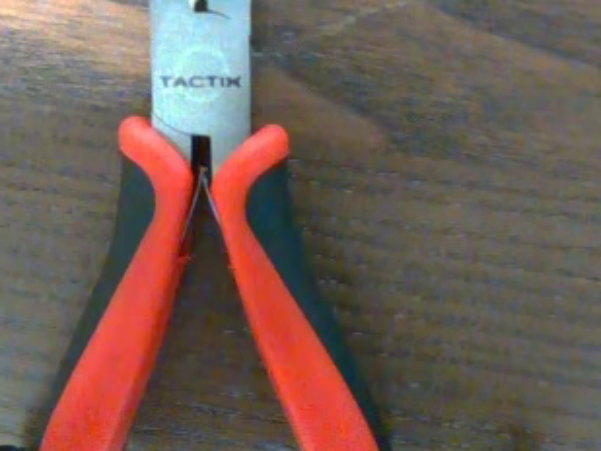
How far away from the viewer does the point at 222,216 sit?
A) 0.082 meters
B) 0.119 meters
A)

please estimate depth for the point at 2,191
A) 0.031 meters
B) 0.156 meters
C) 0.091 meters
D) 0.053 meters
C)

From this vantage point, how far off is the point at 413,374?
A) 0.094 meters
B) 0.167 meters
A)

If I'm looking through this camera, how far away is the point at 69,280?
A) 0.202 meters
B) 0.093 meters
B)

